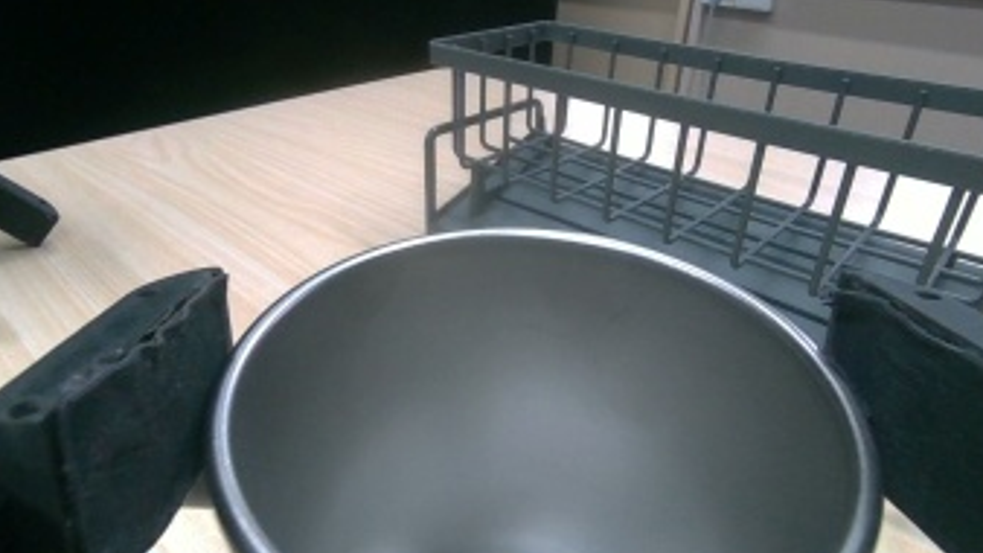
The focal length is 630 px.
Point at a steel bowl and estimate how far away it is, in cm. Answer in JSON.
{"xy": [524, 414], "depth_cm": 13.7}
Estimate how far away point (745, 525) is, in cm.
9.3
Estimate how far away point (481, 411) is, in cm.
13.7
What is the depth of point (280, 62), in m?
1.178
